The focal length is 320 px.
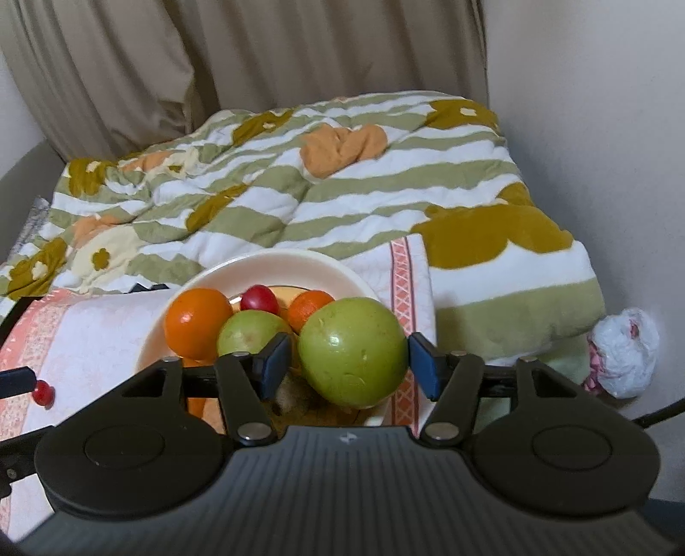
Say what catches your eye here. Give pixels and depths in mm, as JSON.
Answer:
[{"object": "round green apple", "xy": [353, 351], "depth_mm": 118}]

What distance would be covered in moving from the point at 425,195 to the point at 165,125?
122.7 centimetres

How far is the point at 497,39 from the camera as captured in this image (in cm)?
75.6

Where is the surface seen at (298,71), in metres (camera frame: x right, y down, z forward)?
(-0.197, -0.778, 1.124)

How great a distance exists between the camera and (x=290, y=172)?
2.291ft

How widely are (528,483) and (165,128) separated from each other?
1.561 m

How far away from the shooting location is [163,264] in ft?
2.106

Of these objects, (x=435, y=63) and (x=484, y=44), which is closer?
(x=484, y=44)

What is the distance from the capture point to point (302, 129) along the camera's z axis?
91.2cm

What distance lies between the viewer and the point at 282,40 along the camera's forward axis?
1010mm

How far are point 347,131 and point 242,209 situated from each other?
39.2 cm

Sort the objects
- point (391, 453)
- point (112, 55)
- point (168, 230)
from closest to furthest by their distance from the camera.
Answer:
point (391, 453) → point (168, 230) → point (112, 55)

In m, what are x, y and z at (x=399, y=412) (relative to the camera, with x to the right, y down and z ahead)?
(0.028, 0.081, 0.157)

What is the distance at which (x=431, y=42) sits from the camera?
1001 millimetres

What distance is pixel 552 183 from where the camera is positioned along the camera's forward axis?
0.711 m

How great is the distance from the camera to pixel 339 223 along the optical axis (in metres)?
0.603

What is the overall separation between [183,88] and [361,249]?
1078mm

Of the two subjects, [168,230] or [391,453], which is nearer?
[391,453]
